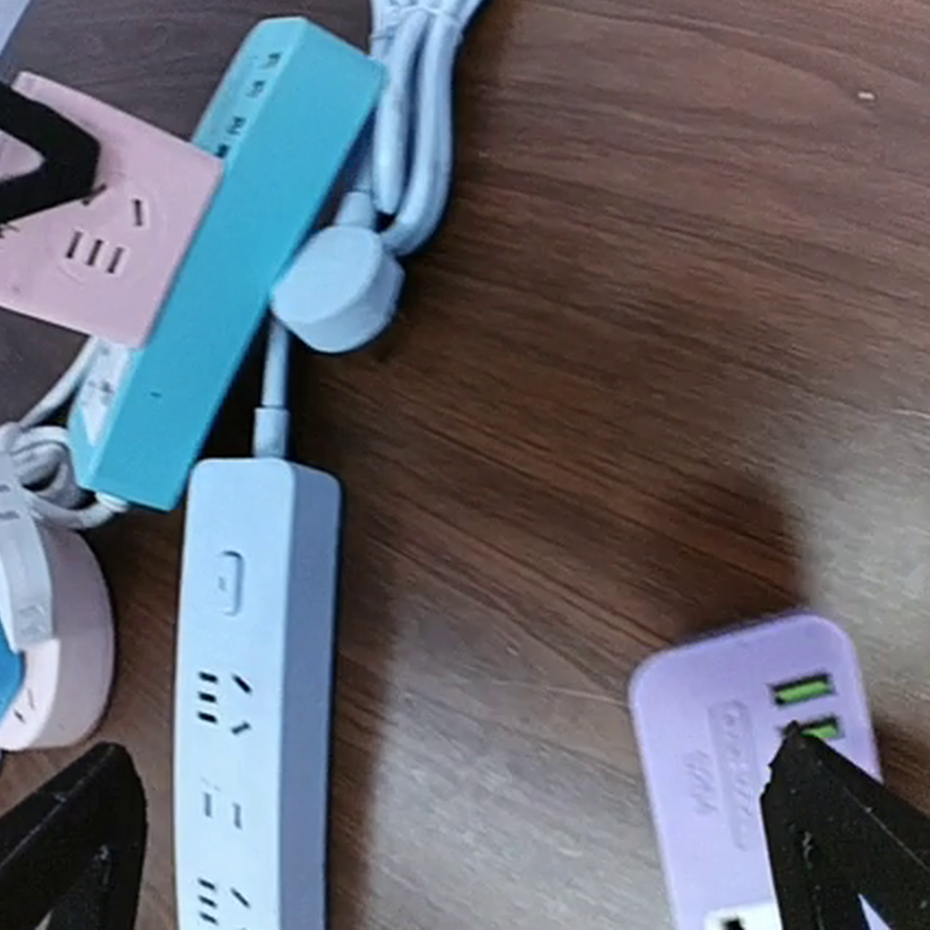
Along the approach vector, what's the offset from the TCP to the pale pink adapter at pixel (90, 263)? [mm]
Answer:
119 mm ahead.
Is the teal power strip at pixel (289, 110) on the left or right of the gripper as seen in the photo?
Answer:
Left, no doubt.
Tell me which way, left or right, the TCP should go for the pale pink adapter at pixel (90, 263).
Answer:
Looks like left.
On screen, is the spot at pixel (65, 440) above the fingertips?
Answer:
Yes.
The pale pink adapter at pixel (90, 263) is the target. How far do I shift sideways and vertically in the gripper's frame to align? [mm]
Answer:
Move the gripper 97 mm left and 47 mm up.
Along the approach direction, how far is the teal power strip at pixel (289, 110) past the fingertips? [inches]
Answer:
Roughly 6.0 in ahead of the tips.
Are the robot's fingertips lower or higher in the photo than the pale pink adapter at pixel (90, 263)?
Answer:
The robot's fingertips are lower in the photo.
